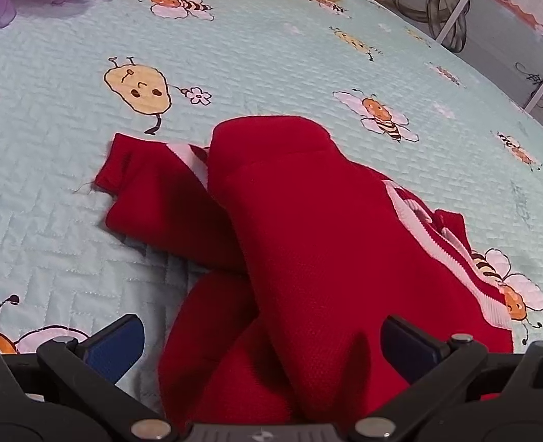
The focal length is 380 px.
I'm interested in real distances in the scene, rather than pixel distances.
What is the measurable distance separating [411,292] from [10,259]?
0.833ft

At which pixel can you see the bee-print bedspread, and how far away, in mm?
[13,165], 253 mm

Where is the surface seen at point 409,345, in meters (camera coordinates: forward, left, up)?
(0.110, -0.044, -0.039)

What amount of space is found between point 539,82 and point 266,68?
2.09 metres

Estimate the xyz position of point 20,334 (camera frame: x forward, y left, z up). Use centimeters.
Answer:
(17.9, 14.6, -6.6)

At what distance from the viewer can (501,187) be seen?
57.8 centimetres

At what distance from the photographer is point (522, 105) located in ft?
6.09

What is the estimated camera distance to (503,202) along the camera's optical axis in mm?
538

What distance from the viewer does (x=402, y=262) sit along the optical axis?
0.22m

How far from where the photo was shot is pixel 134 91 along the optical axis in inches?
14.65

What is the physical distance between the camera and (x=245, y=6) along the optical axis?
2.263ft

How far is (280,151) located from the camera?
239mm

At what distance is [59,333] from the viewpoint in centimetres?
19.0

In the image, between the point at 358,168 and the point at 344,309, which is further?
the point at 358,168

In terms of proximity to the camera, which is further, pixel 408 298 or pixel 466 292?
pixel 466 292

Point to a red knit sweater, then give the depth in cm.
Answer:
[320, 247], 18.5 cm

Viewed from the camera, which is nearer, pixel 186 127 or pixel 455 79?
pixel 186 127

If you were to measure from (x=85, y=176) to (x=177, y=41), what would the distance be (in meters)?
0.30

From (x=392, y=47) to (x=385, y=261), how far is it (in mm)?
881
